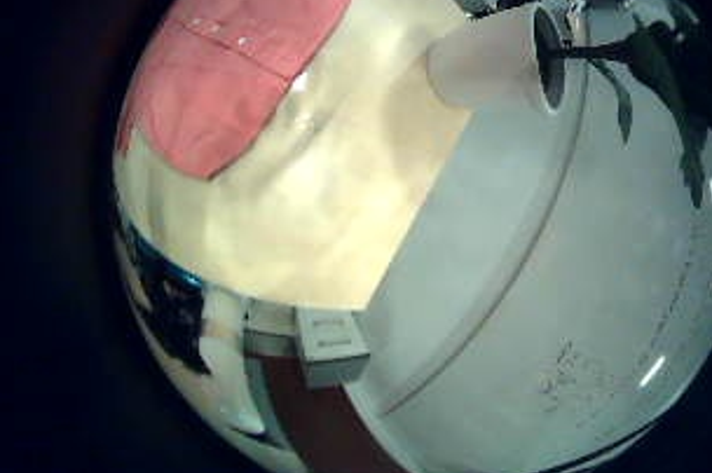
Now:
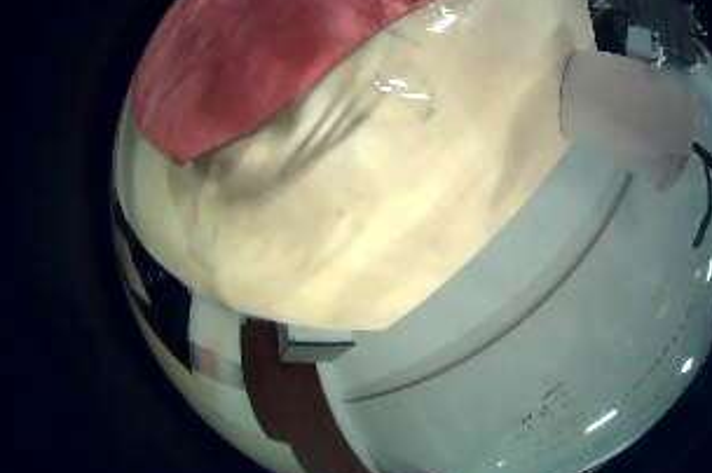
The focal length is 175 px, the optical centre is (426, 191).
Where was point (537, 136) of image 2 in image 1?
[419, 118]
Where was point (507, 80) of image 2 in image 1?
[366, 93]
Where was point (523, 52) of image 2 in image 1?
[374, 69]
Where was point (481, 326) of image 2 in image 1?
[474, 303]
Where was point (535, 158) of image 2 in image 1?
[427, 134]
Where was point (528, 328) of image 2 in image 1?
[517, 294]
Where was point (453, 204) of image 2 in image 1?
[362, 182]
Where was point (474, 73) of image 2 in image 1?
[339, 100]
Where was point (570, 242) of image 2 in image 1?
[533, 201]
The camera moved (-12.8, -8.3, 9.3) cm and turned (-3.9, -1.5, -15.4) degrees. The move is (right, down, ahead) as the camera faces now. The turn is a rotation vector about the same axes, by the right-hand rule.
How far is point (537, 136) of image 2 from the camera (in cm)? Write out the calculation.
In image 1: (419, 118)
Lens distortion: too large to triangulate
Estimated depth ≈ 22.7 cm
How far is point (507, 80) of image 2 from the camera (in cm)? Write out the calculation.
In image 1: (366, 93)
Lens distortion: too large to triangulate
Estimated depth ≈ 15.5 cm
